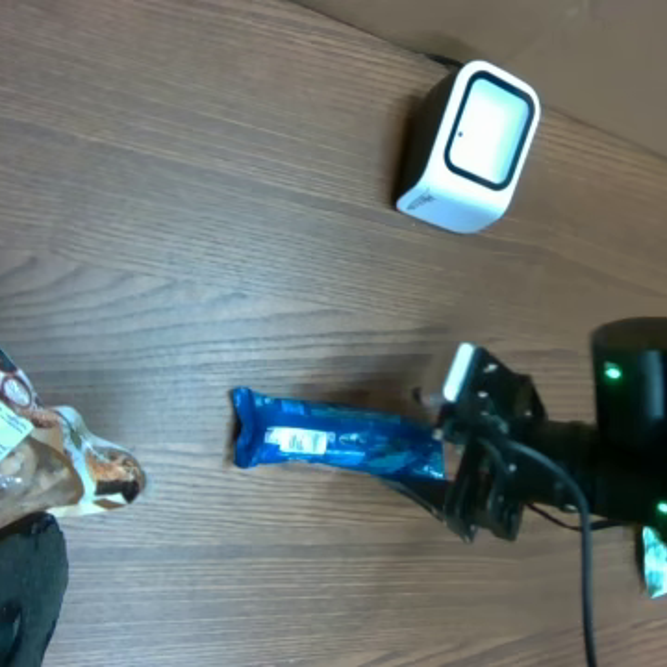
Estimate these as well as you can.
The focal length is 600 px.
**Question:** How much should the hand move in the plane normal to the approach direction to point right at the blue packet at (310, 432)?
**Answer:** 5.0 cm to the left, 20.1 cm down.

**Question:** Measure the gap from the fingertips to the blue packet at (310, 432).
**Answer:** 37.7 cm.

